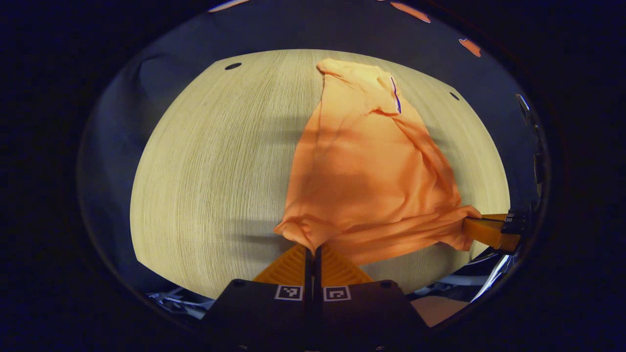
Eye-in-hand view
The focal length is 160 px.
What's the range from the camera to point <409, 226>, in centimeters?
=> 17.7
Please give distance of the orange shirt seen at <366, 166> from the pale wooden table seen at <210, 166>. Give it in centimeters.
=> 23.7
Tell me the distance from the viewpoint to point <184, 208>. Give it in centimeters.
=> 17.9
